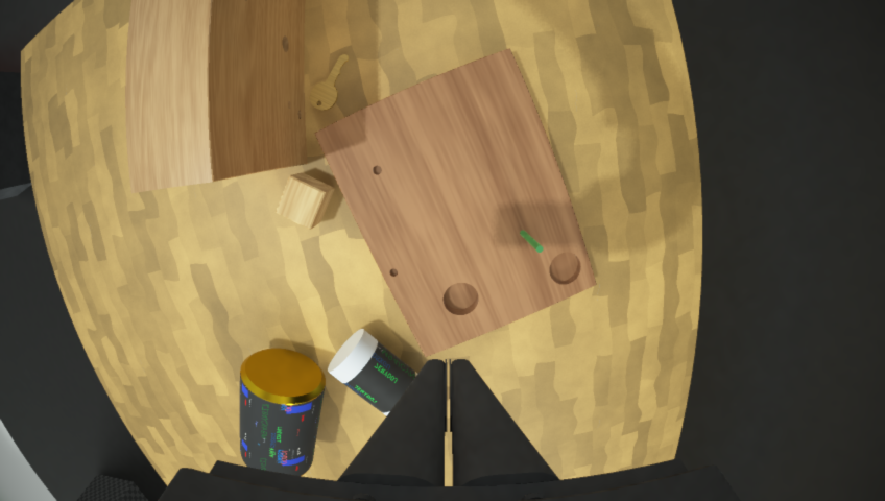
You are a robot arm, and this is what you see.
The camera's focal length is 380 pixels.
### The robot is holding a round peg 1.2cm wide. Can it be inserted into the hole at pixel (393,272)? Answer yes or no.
no

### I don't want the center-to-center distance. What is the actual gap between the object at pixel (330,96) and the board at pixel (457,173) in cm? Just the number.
1.5

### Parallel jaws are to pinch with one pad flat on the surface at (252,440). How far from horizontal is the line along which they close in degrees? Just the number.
67

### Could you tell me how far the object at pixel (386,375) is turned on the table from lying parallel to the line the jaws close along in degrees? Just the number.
46

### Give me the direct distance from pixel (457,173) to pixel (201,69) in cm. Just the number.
18.1

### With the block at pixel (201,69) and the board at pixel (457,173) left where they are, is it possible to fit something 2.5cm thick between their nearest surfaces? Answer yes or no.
no

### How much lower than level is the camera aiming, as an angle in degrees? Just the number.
74

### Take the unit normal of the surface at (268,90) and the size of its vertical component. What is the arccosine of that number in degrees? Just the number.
90

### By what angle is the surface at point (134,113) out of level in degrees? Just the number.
0

